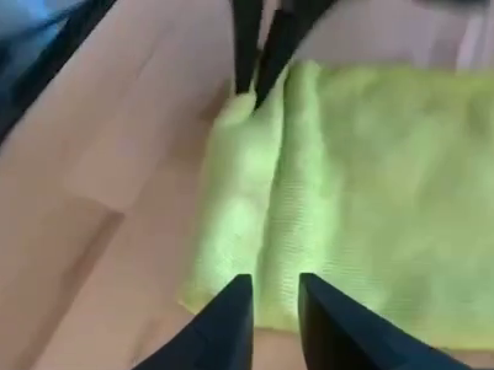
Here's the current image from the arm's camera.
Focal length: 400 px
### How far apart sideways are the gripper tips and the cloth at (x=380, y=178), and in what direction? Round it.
0.06 meters right

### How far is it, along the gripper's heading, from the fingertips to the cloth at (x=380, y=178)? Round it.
About 0.11 meters

